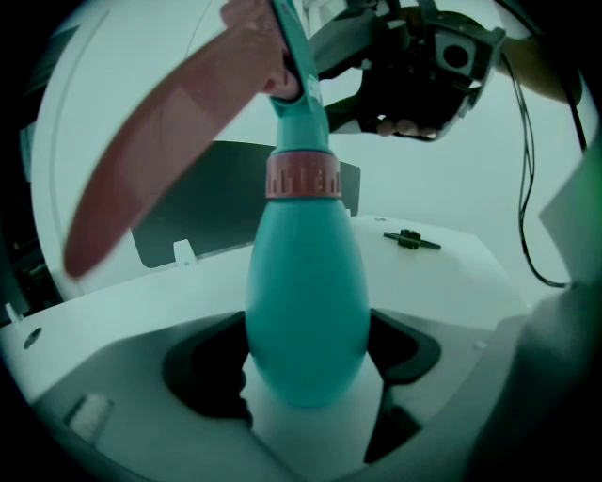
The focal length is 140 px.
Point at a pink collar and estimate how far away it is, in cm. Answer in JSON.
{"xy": [303, 176], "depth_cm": 7.1}
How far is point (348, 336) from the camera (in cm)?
6.8
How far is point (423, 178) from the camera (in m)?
0.546
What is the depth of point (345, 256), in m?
0.072
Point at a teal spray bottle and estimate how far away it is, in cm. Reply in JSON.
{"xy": [305, 301], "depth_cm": 6.5}
